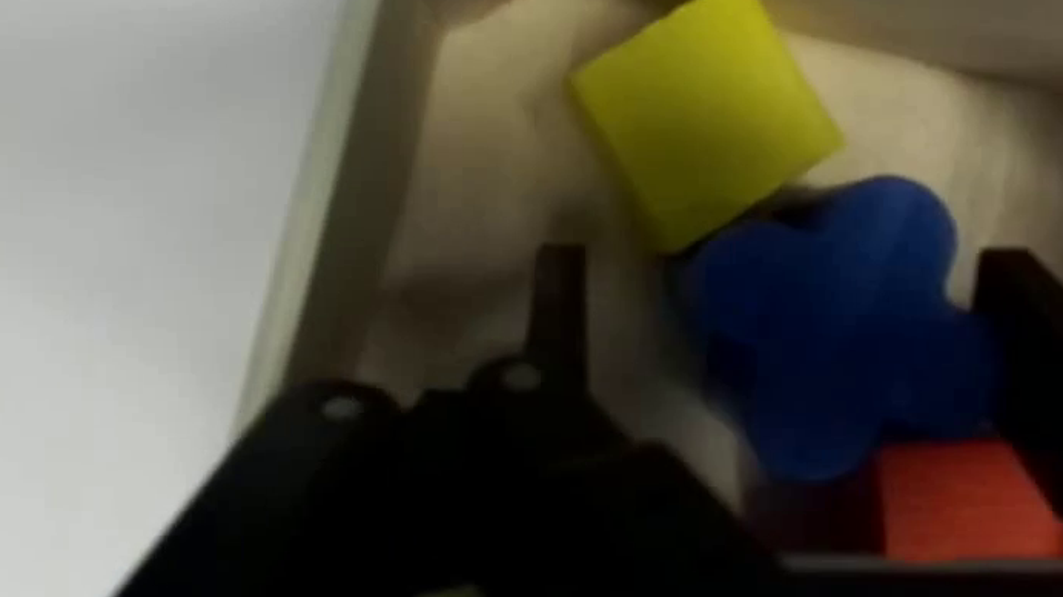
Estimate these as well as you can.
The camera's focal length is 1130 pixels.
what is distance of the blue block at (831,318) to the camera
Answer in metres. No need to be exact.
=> 0.15 m.
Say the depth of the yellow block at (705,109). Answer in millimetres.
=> 160 mm.
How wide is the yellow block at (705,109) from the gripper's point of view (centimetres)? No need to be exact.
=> 3 cm.
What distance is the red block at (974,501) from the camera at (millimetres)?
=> 153 mm.
